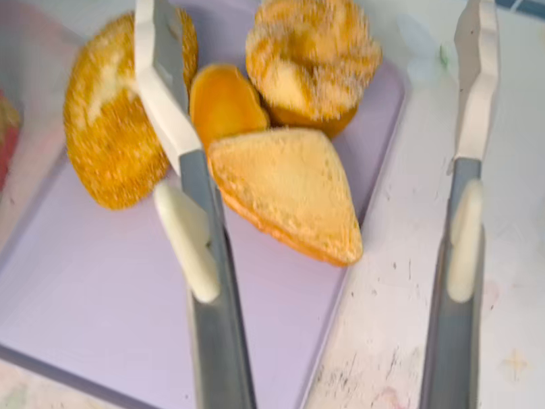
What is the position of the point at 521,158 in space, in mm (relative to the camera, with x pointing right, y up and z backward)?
(276, 47, -474)

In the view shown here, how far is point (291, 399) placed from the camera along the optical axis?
0.373 metres

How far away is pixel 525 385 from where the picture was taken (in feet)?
1.275

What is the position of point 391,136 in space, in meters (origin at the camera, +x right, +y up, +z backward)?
(0.127, 0.064, -0.465)

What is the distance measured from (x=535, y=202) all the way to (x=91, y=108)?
43.1 centimetres

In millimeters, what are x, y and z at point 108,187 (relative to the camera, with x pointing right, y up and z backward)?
(-129, 11, -391)

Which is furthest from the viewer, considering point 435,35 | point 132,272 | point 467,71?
point 435,35

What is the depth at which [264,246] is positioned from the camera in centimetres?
41.7

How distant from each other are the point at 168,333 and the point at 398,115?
30.2 centimetres

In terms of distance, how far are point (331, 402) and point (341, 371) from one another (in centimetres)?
2.5

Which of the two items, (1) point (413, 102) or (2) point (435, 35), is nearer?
(1) point (413, 102)

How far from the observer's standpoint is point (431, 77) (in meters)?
0.503

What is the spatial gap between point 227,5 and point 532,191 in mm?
377

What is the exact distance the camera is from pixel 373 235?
43.0 cm

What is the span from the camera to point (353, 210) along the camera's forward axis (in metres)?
0.432

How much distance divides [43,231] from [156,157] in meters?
0.115

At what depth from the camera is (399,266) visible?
0.420m

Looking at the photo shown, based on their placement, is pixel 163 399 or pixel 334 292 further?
pixel 334 292

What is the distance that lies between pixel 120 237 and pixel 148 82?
0.318m

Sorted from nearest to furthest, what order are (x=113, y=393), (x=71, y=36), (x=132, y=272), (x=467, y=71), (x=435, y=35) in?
1. (x=467, y=71)
2. (x=113, y=393)
3. (x=132, y=272)
4. (x=71, y=36)
5. (x=435, y=35)

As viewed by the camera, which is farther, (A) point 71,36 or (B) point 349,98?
(A) point 71,36

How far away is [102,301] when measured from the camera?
0.394 metres

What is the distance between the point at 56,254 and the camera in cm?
40.6
